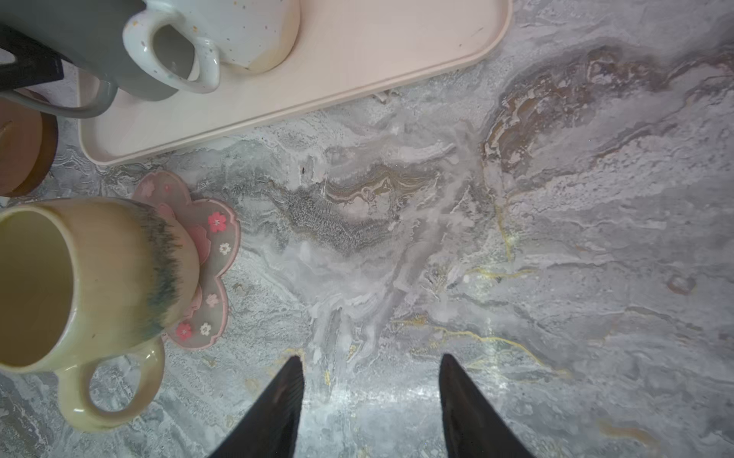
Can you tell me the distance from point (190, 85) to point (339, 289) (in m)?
0.168

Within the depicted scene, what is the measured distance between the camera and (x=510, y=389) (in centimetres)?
17.5

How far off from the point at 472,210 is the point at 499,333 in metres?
0.083

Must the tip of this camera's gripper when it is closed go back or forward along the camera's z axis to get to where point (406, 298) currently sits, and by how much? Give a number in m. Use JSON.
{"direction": "forward", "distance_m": 0.100}

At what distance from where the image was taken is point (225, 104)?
0.228m

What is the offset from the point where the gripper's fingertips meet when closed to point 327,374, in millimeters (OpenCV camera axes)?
(-31, 60, 105)

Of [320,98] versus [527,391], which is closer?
[527,391]

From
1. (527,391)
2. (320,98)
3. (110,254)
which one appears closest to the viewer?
(110,254)

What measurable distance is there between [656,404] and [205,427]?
326mm

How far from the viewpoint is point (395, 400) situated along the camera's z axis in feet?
0.623

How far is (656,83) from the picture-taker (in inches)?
6.73

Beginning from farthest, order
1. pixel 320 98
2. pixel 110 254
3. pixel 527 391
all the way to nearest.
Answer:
pixel 320 98
pixel 527 391
pixel 110 254

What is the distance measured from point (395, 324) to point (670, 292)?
6.93 inches

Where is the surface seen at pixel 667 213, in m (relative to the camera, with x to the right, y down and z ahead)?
(0.191, -0.006, 0.165)

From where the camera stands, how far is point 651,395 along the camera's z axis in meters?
0.161

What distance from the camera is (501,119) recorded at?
19.0 centimetres

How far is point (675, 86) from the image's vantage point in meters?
0.168

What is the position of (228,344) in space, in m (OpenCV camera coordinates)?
(-0.120, 0.097, 0.221)

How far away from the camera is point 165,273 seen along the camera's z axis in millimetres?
181

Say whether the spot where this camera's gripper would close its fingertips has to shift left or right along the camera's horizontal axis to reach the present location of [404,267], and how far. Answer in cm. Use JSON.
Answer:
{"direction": "right", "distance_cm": 2.8}

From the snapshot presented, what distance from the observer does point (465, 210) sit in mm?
191

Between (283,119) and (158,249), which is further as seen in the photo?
(283,119)

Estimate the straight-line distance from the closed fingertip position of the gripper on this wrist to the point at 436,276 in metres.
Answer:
0.111

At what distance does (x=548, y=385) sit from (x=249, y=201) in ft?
0.848

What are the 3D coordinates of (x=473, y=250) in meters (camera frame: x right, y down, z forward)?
(0.076, 0.019, 0.188)

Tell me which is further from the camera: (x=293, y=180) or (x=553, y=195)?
(x=293, y=180)

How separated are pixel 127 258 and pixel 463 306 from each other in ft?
0.727
